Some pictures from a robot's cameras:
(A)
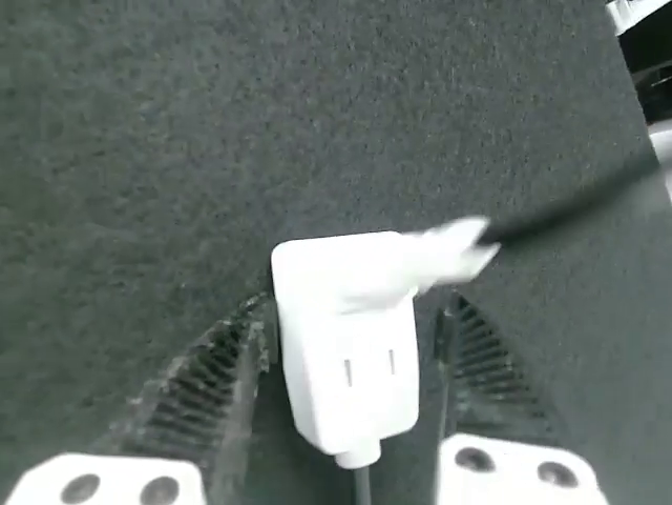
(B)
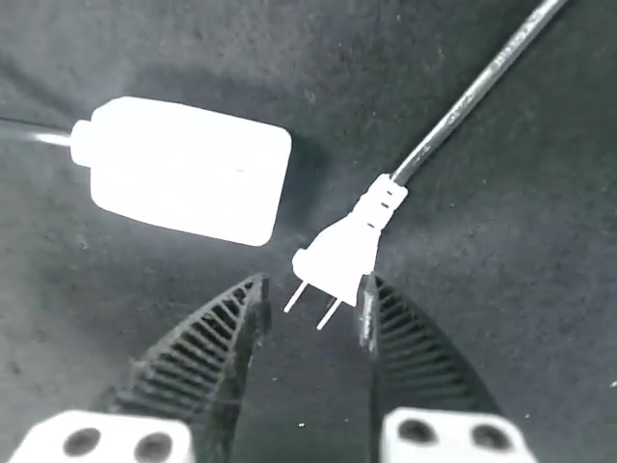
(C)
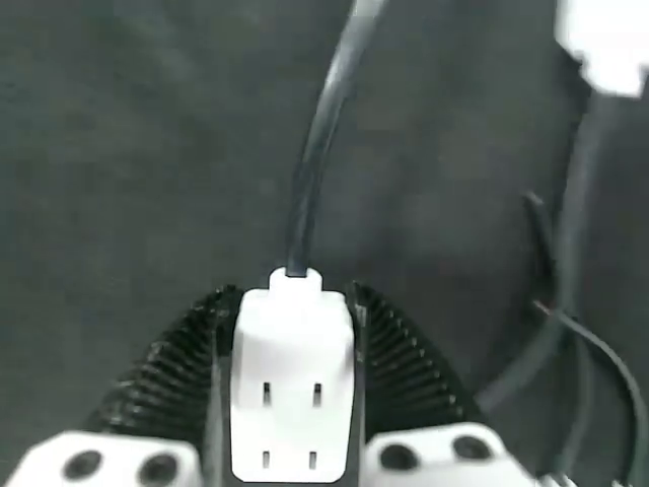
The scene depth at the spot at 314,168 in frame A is 13.2 centimeters.
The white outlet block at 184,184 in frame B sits 11.3 centimeters from the camera.
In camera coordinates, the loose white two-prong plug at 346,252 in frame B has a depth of 13.6 centimeters.
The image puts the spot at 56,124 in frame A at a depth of 10.1 centimeters.
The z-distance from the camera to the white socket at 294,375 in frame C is 11.6 centimeters.
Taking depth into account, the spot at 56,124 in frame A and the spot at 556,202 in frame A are 16.5 centimeters apart.
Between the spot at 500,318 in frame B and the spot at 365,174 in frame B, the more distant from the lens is the spot at 500,318 in frame B.
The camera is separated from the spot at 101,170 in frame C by 14.9 centimeters.
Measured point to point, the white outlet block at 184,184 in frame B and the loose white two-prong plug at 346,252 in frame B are 5.3 centimeters apart.
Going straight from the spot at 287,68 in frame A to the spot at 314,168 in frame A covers 2.7 centimeters.
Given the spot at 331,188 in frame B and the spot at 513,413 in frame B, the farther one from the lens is the spot at 513,413 in frame B.
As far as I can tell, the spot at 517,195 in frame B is 12.9 centimeters from the camera.
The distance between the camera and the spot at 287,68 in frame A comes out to 12.8 centimeters.
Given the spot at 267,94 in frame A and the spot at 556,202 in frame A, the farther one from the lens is the spot at 556,202 in frame A.
